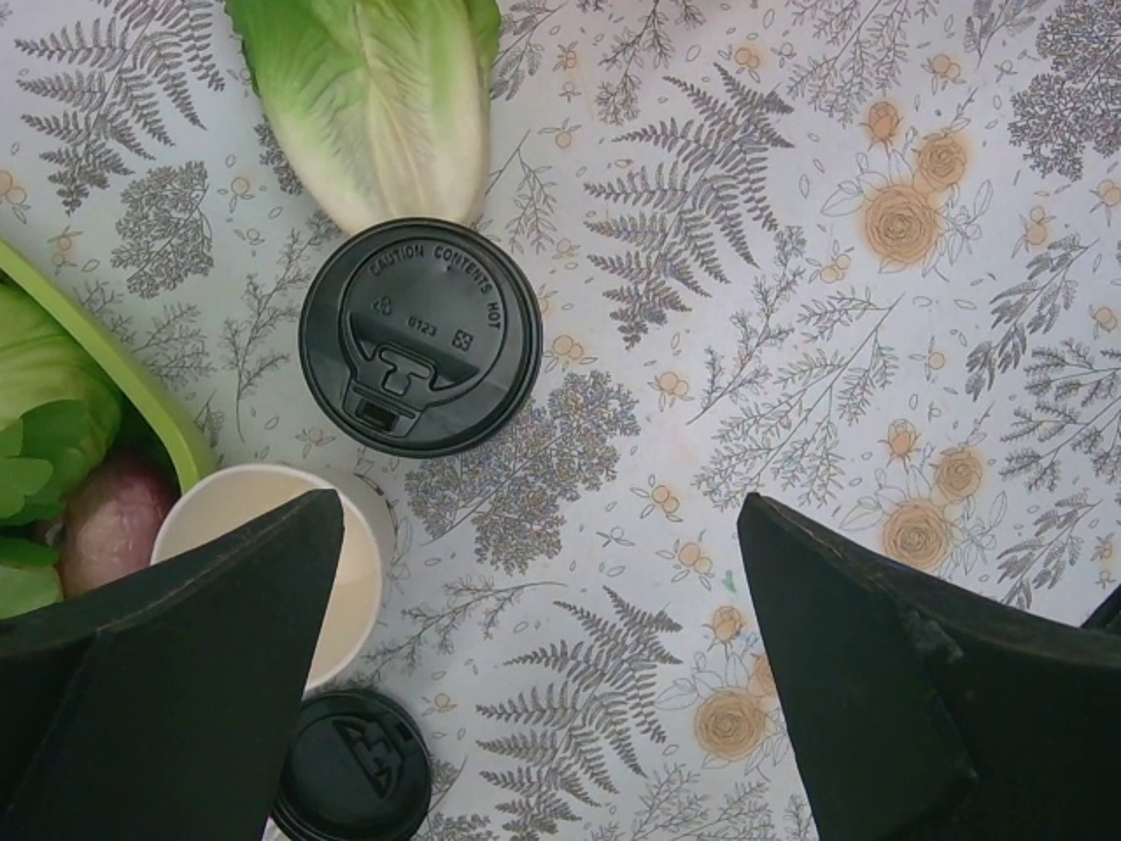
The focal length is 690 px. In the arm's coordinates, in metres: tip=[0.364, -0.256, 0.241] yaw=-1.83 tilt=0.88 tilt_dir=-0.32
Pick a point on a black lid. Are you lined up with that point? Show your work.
Black lid: pixel (423, 316)
Where the gripper would land if it went straight down: (518, 461)
Offset right in the image ≈ -0.037 m
Offset up in the image ≈ 0.057 m
Image right, in the arm's axes = (cos(yaw), sin(yaw)) = (cos(-1.83), sin(-1.83)) = (-0.256, -0.967)
Image up, in the arm's axes = (-sin(yaw), cos(yaw)) = (0.967, -0.256)
Move = offset right * image right + offset up * image up = -0.037 * (-0.256, -0.967) + 0.057 * (0.967, -0.256) = (0.065, 0.021) m
Target = tip + move = (0.364, -0.256) + (0.065, 0.021) = (0.429, -0.235) m
Length of the move = sqrt(0.065^2 + 0.021^2) = 0.068 m
Lined up (within 0.02 m)? 0.068 >= 0.02, so no
